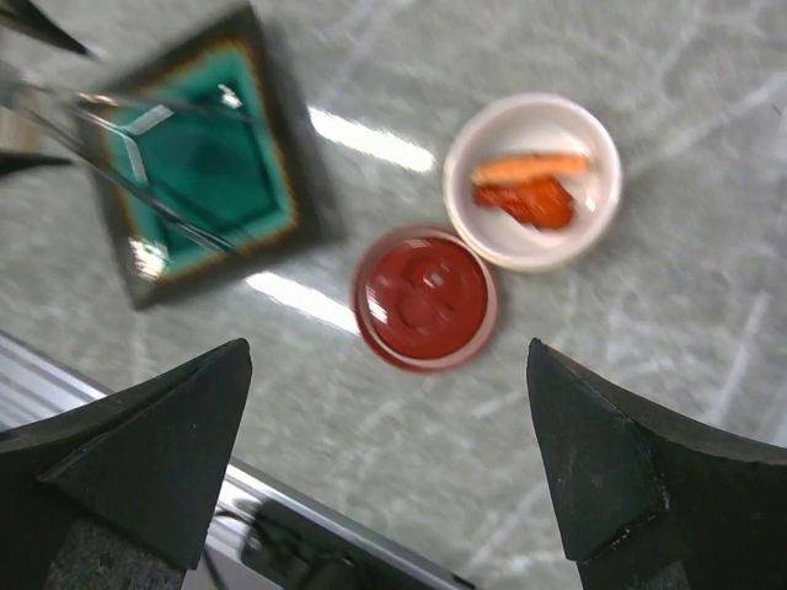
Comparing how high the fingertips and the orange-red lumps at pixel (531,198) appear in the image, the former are lower.
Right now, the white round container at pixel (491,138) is 0.237 m from the gripper tips.
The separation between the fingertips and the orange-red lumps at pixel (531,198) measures 0.223 m.
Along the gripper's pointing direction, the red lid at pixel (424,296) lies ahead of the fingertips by 0.167 m.
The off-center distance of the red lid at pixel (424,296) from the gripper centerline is 0.022 m right.
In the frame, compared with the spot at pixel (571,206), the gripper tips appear lower.
